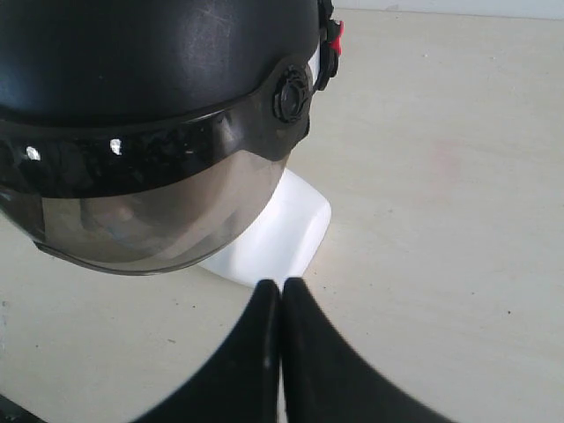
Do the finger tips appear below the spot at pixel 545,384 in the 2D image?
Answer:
no
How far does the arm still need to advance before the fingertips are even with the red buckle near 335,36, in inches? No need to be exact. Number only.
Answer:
10
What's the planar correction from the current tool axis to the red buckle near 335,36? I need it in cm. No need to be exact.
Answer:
5 right / 7 up
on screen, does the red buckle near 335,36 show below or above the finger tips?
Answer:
above
